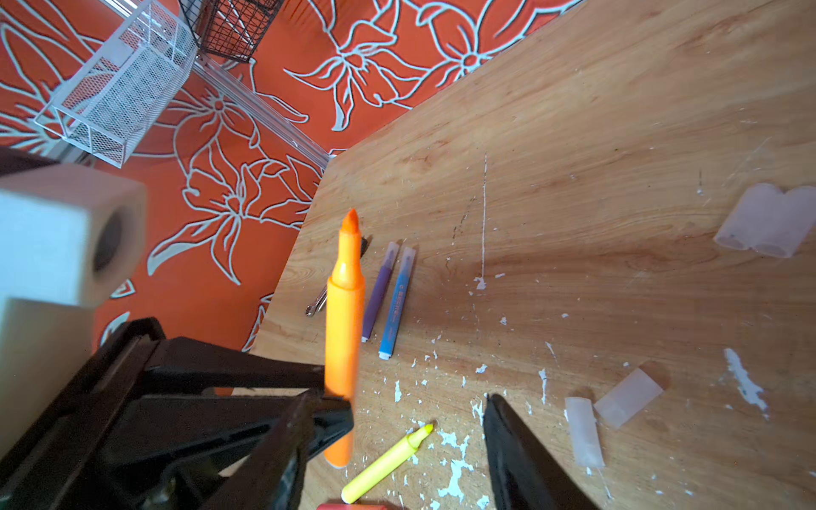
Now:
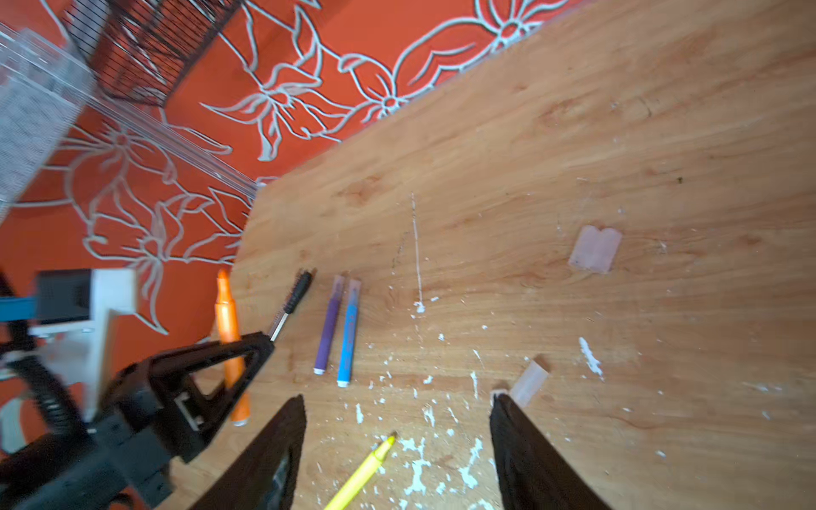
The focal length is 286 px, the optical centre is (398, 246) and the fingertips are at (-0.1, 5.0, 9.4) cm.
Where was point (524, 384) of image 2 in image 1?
[620, 399]
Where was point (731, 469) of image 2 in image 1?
out of view
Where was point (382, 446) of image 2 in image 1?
[418, 432]
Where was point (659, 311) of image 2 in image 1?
out of view
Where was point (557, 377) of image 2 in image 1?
[678, 399]
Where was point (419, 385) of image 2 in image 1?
[469, 373]
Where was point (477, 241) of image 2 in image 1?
[565, 209]
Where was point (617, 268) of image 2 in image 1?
[810, 251]
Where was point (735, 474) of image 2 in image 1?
out of view
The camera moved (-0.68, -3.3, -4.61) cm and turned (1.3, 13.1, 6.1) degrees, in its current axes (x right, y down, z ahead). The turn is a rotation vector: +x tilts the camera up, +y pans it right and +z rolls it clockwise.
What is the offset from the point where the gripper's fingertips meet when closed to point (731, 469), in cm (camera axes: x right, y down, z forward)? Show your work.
In image 1: out of view, so can't triangulate
Depth ≈ 17.6 cm
Right of the camera ≈ 20.5 cm
Down from the camera ≈ 12.8 cm
Offset = (right, down, depth) - fingertips = (20.5, 12.8, 17.6) - (-0.1, 5.0, 9.4) = (20.6, 7.8, 8.2) cm
Between the fingers? no
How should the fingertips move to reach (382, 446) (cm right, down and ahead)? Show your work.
In image 1: (418, 432)
Lens distortion: small
Corrected for the turn = (418, 432) rotated by (-1.3, -13.1, -6.1) degrees = (373, 442)
Parallax in x = 373 - 382 = -9 px, too small to triangulate
Depth ≈ 30.4 cm
Right of the camera ≈ -1.7 cm
Down from the camera ≈ 19.9 cm
Offset = (right, down, depth) - fingertips = (-1.7, 19.9, 30.4) - (-0.1, 5.0, 9.4) = (-1.6, 14.9, 21.0) cm
Between the fingers? no
